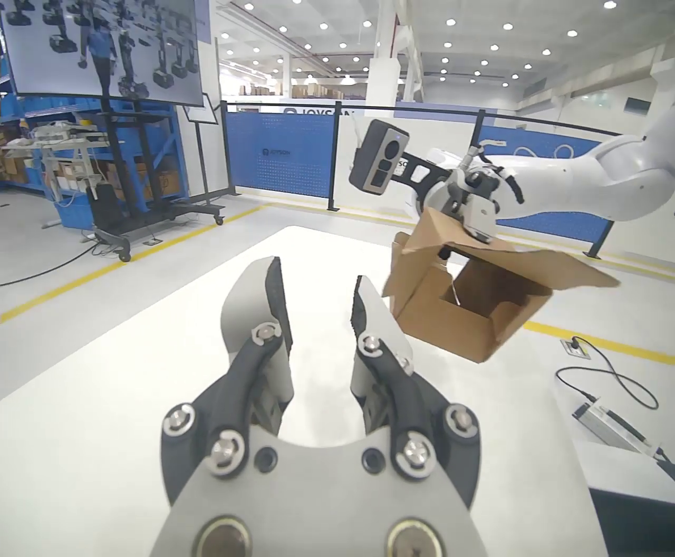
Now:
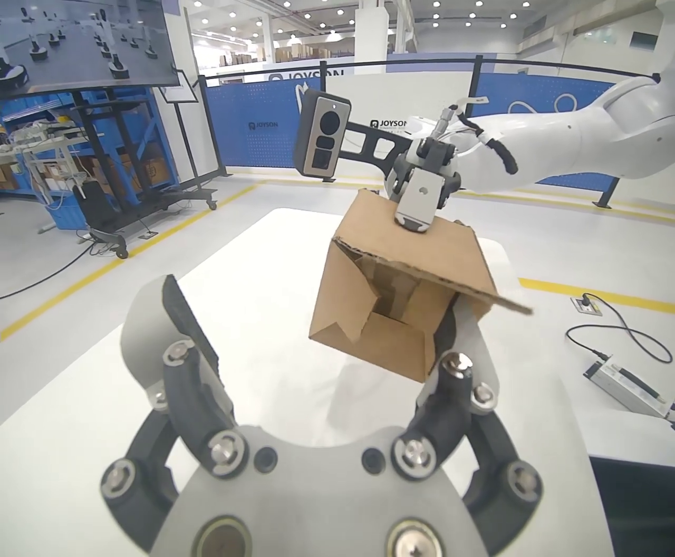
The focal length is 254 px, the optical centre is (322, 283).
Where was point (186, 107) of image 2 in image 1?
[206, 127]
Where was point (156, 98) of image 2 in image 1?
[179, 116]
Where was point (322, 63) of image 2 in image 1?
[338, 103]
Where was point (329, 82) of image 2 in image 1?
[341, 120]
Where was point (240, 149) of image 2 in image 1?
[251, 171]
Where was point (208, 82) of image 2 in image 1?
[228, 107]
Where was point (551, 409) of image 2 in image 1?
[546, 422]
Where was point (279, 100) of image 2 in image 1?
[294, 131]
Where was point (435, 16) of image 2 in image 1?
[443, 71]
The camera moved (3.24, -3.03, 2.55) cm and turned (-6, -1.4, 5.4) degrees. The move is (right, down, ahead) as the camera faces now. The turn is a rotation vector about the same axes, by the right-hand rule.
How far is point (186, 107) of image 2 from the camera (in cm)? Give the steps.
Match in image 1: (206, 127)
Lens distortion: too large to triangulate
Depth ≈ 279.3 cm
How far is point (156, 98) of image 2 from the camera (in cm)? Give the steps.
Match in image 1: (179, 116)
Lens distortion: too large to triangulate
Depth ≈ 243.6 cm
